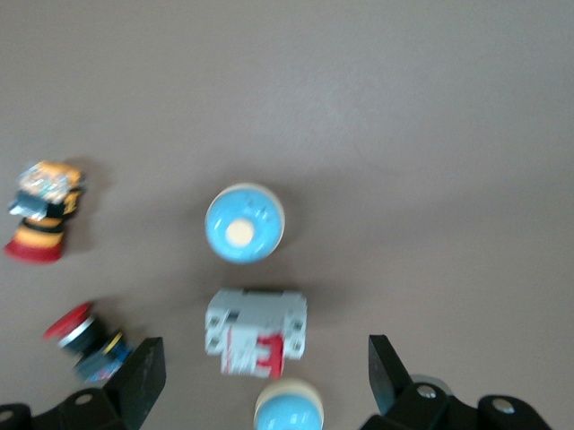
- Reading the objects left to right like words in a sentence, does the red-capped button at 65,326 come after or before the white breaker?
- Before
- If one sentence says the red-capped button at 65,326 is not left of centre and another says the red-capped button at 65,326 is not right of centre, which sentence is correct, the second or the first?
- The second
